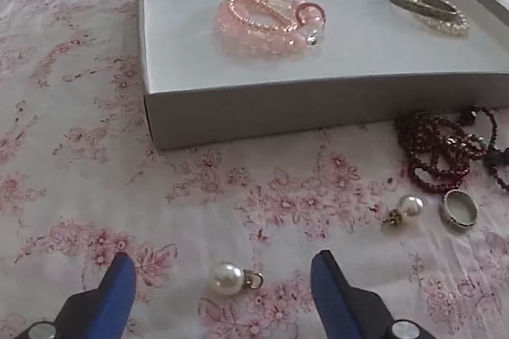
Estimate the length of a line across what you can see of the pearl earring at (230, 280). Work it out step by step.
Real span ≈ 1.8 cm
Endpoints: (210, 274), (256, 289)
Apparent span = √((256 - 210)² + (289 - 274)²) = 48 px
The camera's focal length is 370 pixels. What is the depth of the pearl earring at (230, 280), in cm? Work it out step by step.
Depth = focal length · real span / apparent span = 370 · 1.8 / 48 = 13.9 cm
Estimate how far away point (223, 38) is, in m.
0.241
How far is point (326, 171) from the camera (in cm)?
17.1
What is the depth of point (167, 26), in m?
0.253
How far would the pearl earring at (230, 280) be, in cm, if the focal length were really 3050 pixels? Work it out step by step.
Depth = focal length · real span / apparent span = 3050 · 1.8 / 48 = 114.4 cm
